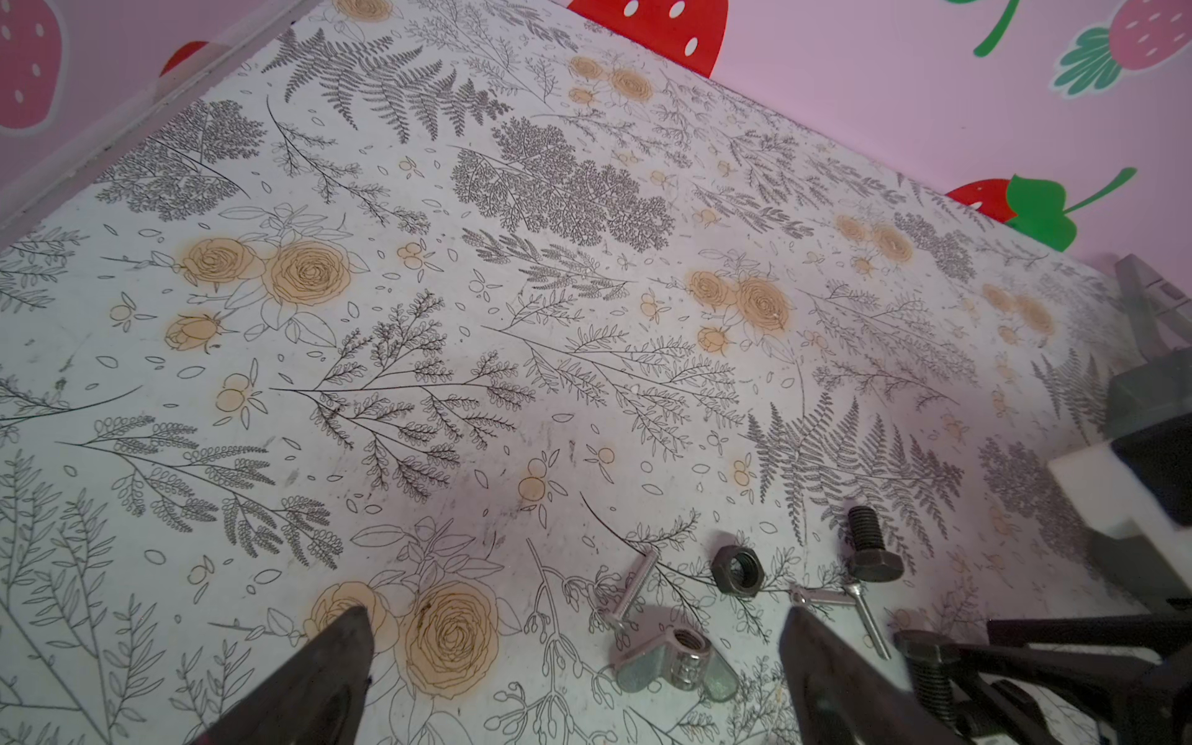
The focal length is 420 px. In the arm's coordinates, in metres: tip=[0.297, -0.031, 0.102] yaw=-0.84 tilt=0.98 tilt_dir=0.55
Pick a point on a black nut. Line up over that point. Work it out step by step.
Black nut: pixel (739, 572)
Going straight down, the gripper lands at: (526, 623)
Gap right in the picture: about 0.102 m
Gap up in the picture: about 0.020 m
Picture right, in the arm's axes = (cos(yaw), sin(yaw)) = (cos(-0.84), sin(-0.84)) = (0.667, -0.745)
Picture up, in the arm's axes = (-sin(yaw), cos(yaw)) = (0.745, 0.667)
Move = gap right * picture right + gap up * picture up = 0.102 * (0.667, -0.745) + 0.020 * (0.745, 0.667) = (0.083, -0.063) m
Target = tip + move = (0.297, -0.031) + (0.083, -0.063) = (0.380, -0.094) m
Distance to move = sqrt(0.083^2 + (-0.063)^2) = 0.104 m
Lined up before moving (within 0.02 m)? 0.104 >= 0.02, so no
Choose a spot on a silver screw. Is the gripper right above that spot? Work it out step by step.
Silver screw: pixel (614, 616)
Going straight down, the gripper lands at: (526, 623)
Gap right in the picture: about 0.037 m
Gap up in the picture: about 0.002 m
Picture right, in the arm's axes = (cos(yaw), sin(yaw)) = (cos(-0.84), sin(-0.84)) = (0.667, -0.745)
Picture up, in the arm's axes = (-sin(yaw), cos(yaw)) = (0.745, 0.667)
Move = gap right * picture right + gap up * picture up = 0.037 * (0.667, -0.745) + 0.002 * (0.745, 0.667) = (0.026, -0.026) m
Target = tip + move = (0.297, -0.031) + (0.026, -0.026) = (0.323, -0.057) m
Distance to move = sqrt(0.026^2 + (-0.026)^2) = 0.037 m
Lined up (within 0.02 m)? 0.037 >= 0.02, so no
